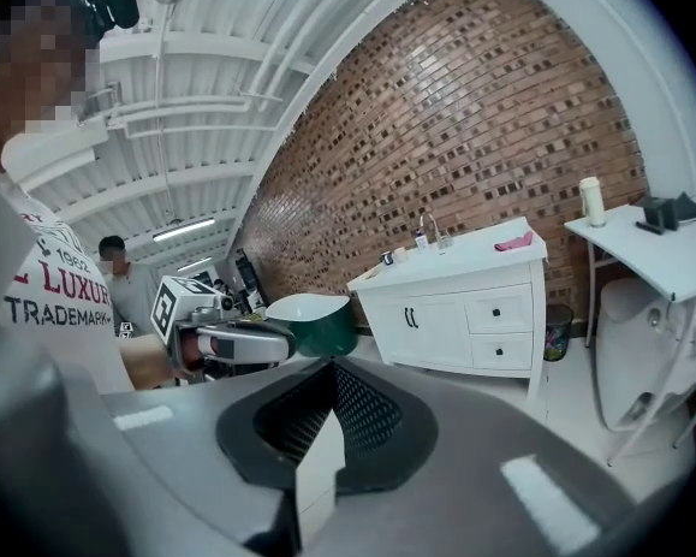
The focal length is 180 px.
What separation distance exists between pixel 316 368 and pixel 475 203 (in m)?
1.471

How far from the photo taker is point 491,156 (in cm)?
89.1

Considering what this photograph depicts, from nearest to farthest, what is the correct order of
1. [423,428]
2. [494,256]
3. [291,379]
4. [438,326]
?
1. [423,428]
2. [291,379]
3. [494,256]
4. [438,326]

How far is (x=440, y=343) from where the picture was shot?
3.119ft

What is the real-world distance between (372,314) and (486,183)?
3.947 feet

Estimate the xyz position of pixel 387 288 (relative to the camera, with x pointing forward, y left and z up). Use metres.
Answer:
(1.068, -0.235, -0.058)

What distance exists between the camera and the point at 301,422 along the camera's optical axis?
0.071 m

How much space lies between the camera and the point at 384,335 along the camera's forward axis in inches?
47.51

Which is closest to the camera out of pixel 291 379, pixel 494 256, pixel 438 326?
pixel 291 379

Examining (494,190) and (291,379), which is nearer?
(291,379)

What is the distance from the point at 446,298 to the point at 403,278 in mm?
244

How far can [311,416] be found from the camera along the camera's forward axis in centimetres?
7.9

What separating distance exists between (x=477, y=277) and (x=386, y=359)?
0.851 metres

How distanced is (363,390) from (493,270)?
85.9 cm

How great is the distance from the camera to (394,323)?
111.3 cm

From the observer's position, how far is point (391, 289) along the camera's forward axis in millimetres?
1055

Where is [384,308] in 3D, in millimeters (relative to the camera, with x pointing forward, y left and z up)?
(1136, -228, -190)

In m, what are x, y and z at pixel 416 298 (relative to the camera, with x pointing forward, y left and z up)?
(0.965, -0.374, -0.113)

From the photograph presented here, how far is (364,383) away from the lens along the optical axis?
72 millimetres

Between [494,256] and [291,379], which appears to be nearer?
[291,379]

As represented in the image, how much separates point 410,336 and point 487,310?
1.536 ft

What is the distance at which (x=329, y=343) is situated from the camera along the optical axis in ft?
5.653

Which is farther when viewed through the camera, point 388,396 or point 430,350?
point 430,350
